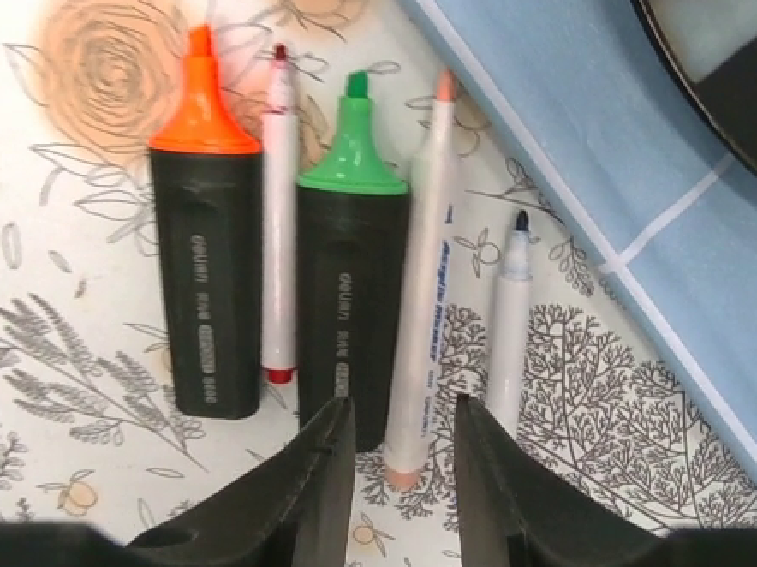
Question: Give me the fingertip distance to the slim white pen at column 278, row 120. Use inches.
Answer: The slim white pen at column 278, row 120 is 3.0 in away.

